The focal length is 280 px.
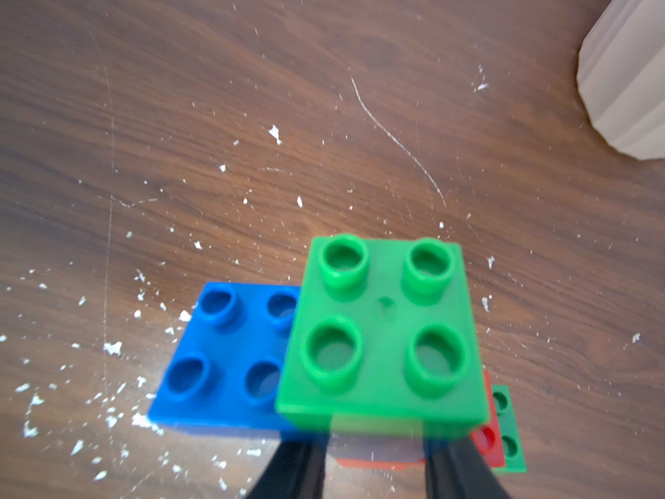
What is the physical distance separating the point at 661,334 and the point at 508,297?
158 mm

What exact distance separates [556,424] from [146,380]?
36.6cm

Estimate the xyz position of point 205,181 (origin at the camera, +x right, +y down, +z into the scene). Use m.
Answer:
(-0.110, -0.056, 0.265)

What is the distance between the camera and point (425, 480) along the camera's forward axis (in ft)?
0.253

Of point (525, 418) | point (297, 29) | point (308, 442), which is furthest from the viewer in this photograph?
point (297, 29)

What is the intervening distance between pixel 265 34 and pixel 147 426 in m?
0.337

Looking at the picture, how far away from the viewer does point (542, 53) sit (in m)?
0.258

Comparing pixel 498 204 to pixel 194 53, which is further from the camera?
pixel 194 53

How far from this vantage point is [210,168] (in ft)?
0.872

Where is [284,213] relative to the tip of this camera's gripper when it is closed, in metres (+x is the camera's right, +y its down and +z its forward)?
(-0.054, -0.081, 0.166)

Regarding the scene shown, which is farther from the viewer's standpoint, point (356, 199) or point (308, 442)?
point (356, 199)

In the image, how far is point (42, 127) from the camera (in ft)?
0.897

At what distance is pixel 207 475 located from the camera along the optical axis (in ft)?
0.813

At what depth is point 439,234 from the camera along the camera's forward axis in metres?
0.252

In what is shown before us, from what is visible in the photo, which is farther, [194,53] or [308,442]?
[194,53]

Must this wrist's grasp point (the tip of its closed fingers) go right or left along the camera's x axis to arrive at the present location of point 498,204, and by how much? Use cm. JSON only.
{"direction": "right", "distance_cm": 14.8}

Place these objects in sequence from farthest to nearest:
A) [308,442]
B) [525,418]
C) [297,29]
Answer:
[297,29], [525,418], [308,442]

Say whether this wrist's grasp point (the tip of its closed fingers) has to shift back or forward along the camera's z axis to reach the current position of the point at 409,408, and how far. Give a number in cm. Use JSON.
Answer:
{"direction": "back", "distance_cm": 4.9}

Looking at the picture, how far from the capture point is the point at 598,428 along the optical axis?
232 millimetres

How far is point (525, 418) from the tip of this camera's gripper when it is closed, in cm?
23.9

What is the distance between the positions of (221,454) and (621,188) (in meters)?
0.438

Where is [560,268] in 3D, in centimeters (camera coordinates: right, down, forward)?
(22.0, 1.7, 24.4)

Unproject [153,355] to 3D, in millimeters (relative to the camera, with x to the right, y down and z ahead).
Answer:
(-149, 84, 257)

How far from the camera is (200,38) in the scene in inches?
10.81

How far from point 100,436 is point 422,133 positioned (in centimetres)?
36.9

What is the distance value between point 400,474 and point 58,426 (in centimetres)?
28.5

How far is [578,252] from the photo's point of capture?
244 mm
